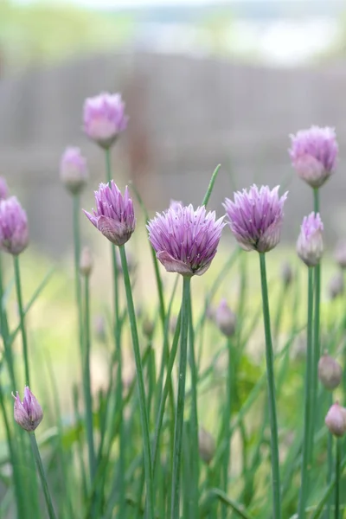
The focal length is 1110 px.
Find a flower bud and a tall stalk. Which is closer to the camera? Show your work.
Flower bud: pixel (310, 240), depth ~ 46.3 cm
Tall stalk: pixel (140, 387), depth ~ 41.3 cm
Depths: 41.3 < 46.3
Answer: tall stalk
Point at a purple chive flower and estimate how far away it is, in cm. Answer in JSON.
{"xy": [185, 239], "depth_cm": 40.2}
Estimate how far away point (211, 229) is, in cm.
40.6
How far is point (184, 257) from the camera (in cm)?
40.1
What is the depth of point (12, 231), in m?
0.525
